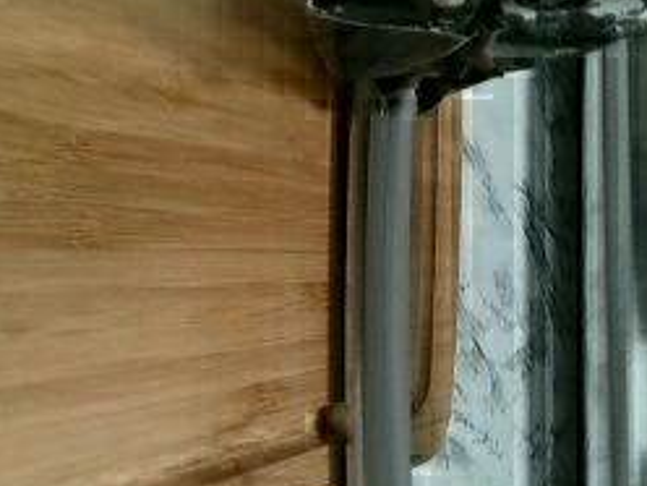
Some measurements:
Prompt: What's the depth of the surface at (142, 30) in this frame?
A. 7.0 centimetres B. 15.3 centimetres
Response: B

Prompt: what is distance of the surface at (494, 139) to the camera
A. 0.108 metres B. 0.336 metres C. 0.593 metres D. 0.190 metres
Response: B

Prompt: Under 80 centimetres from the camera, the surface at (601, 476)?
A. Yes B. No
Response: A

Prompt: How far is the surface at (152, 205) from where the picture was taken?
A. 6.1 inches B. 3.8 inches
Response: A

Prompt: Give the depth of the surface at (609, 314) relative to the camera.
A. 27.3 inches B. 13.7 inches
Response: B

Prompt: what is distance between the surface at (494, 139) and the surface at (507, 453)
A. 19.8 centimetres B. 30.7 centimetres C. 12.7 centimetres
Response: C

